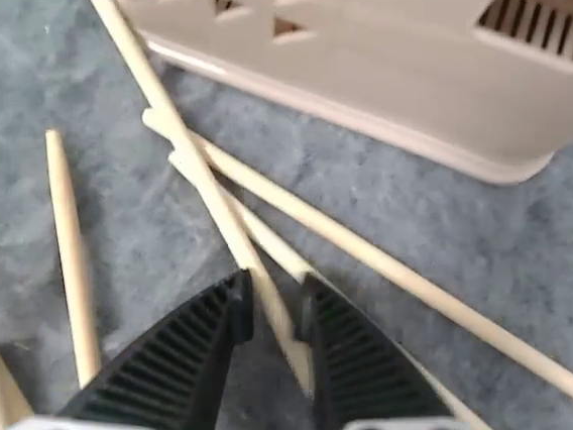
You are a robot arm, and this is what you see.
basket pixel = (388, 60)
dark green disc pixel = No dark green disc in view
